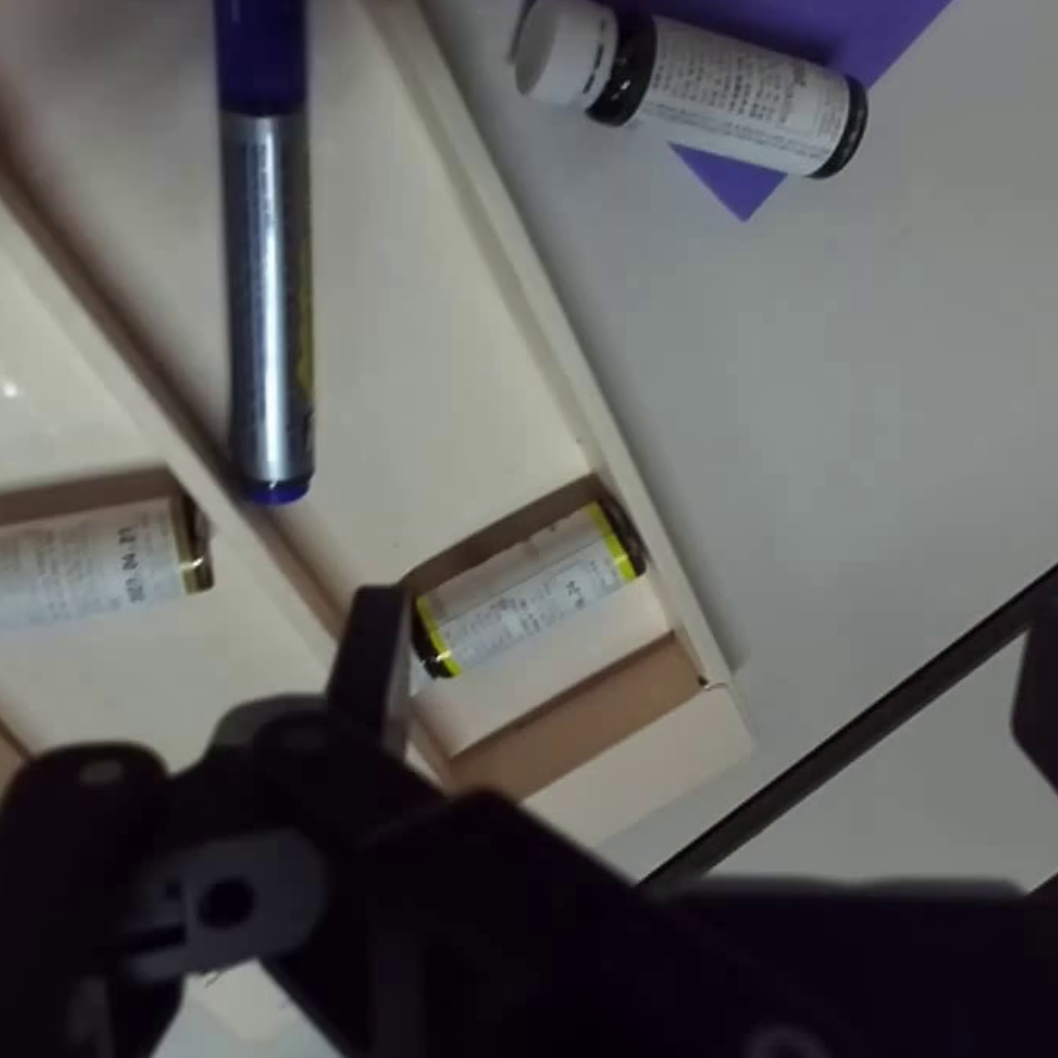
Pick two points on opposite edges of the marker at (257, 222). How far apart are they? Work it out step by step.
Actual span ≈ 1.8 cm
Edges: (223, 223), (310, 222)
Span in the image = √((310 − 223)² + (223 − 222)²) = 87 px
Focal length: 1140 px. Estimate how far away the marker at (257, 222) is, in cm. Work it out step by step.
Distance = focal length × actual span / span in the image = 1140 × 1.8 / 87 = 23.6 cm
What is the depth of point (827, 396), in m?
0.32
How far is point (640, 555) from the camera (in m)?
0.31
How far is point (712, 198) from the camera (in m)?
0.28
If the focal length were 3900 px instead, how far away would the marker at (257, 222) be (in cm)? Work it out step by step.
Distance = focal length × actual span / span in the image = 3900 × 1.8 / 87 = 80.7 cm
